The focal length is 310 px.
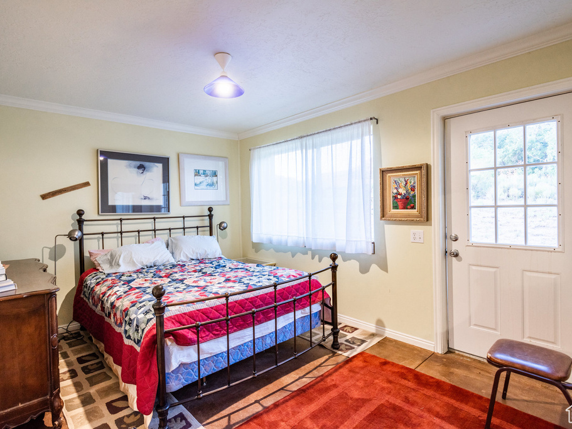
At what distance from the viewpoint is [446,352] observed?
290 cm

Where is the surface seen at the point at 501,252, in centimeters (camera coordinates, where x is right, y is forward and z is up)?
(176, 265, -31)

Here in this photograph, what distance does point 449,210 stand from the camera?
290 centimetres

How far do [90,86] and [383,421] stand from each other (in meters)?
3.62

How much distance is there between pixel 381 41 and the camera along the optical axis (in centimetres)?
230

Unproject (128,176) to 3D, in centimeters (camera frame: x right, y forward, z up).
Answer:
(-198, 383, 47)

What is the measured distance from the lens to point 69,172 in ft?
11.3

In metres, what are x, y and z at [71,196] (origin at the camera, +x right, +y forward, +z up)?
(-2.46, 3.46, 0.21)

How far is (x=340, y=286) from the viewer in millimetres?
3686

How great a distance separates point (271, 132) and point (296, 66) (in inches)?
71.7

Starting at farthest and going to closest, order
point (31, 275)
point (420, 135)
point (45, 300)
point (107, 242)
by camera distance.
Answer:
point (107, 242) > point (420, 135) > point (31, 275) > point (45, 300)

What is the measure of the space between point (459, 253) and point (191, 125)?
11.9 feet

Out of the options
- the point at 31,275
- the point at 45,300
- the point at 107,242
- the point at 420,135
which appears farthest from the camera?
the point at 107,242

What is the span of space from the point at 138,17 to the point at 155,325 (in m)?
1.90

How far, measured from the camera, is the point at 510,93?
2486mm

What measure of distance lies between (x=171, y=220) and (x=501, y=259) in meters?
3.72

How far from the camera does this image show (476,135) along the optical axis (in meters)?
2.74

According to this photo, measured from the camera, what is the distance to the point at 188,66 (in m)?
2.56

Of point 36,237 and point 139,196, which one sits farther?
point 139,196

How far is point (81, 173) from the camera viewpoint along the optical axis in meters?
3.52

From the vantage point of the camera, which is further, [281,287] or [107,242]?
[107,242]

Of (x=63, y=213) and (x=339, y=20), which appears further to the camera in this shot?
(x=63, y=213)

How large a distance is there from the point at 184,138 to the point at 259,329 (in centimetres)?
305
